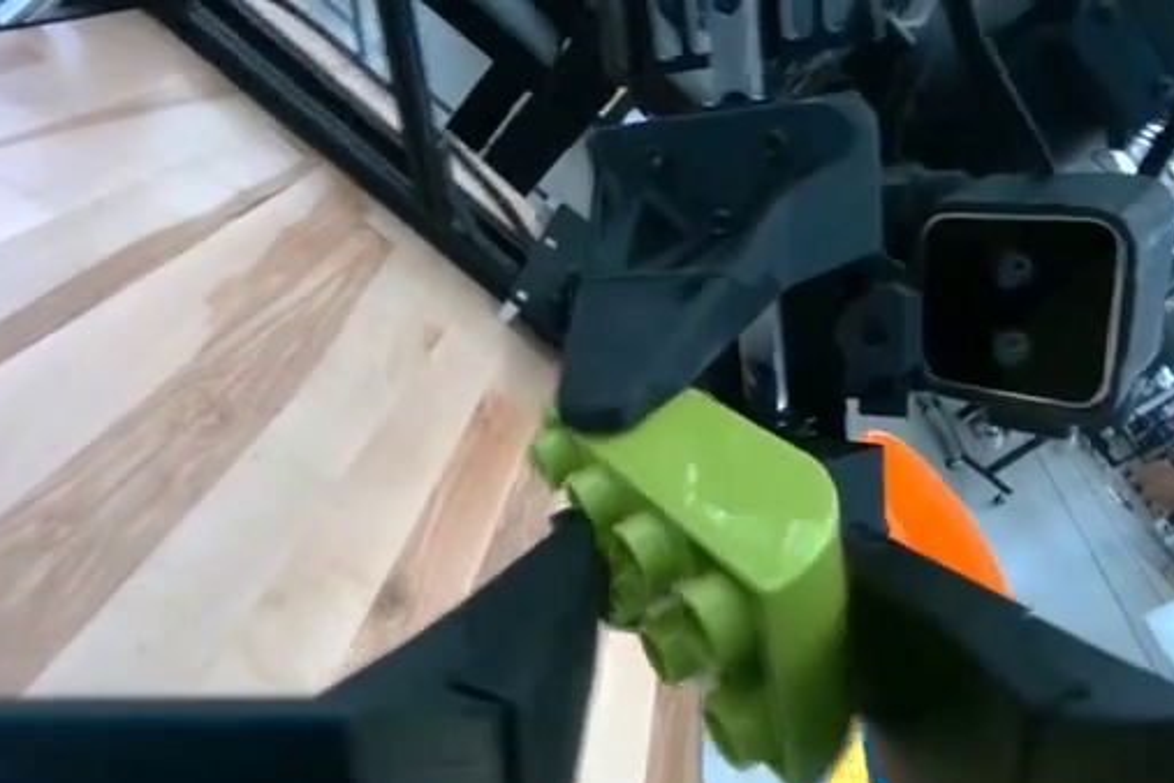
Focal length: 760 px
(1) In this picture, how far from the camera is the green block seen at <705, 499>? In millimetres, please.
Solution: 92mm
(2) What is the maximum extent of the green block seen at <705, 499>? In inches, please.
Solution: 2.0in
